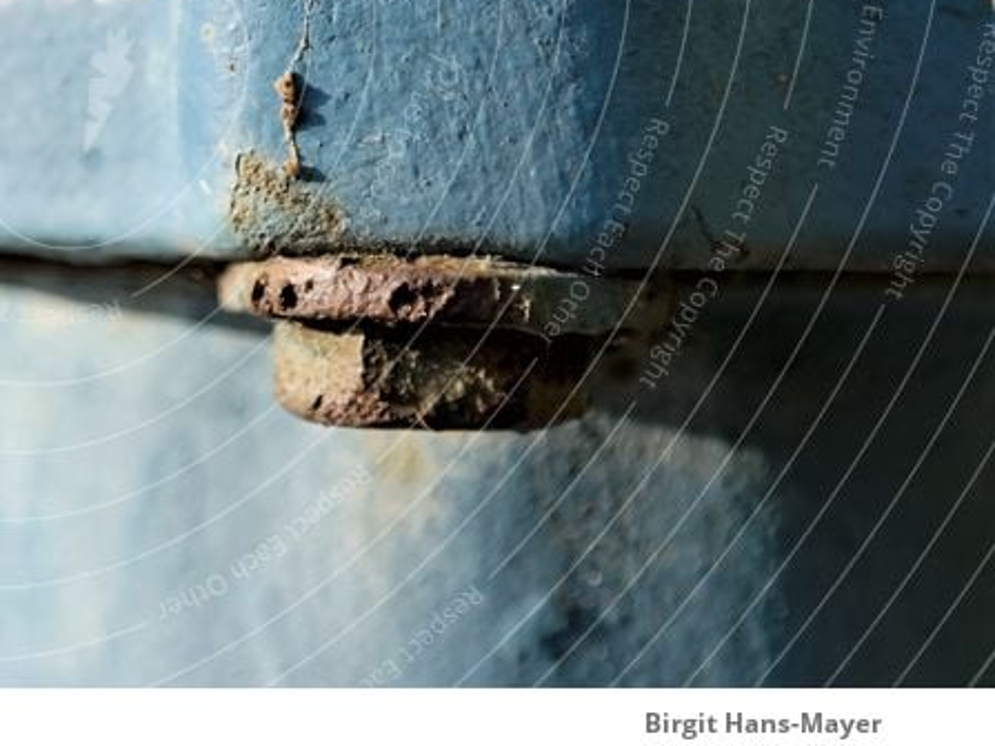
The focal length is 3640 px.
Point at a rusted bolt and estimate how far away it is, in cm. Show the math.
Location: (436, 336)
Edges: (218, 296), (640, 340)
Size in the image = √((640 − 218)² + (340 − 296)²) = 424 px
Actual size ≈ 3.6 cm
Depth = focal length × actual size / size in the image = 3640 × 3.6 / 424 = 30.9 cm
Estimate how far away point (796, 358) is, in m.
0.33
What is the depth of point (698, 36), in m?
0.31
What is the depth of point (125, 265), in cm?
32.7
